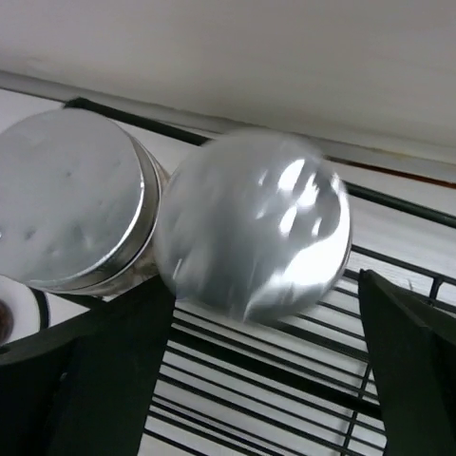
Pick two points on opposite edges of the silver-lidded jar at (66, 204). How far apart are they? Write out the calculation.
Actual size: about 5.8 cm
Opposite edges: (56, 292), (78, 109)
Size in the image = sqrt((78 - 56)^2 + (292 - 109)^2) = 184 px
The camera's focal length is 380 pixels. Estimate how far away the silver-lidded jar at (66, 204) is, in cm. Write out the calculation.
Distance = focal length * actual size / size in the image = 380 * 5.8 / 184 = 12.0 cm
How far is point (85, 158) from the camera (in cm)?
11.5
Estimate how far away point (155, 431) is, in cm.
36.5
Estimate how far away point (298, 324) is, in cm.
37.8
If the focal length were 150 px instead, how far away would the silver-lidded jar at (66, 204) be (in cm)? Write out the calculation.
Distance = focal length * actual size / size in the image = 150 * 5.8 / 184 = 4.7 cm
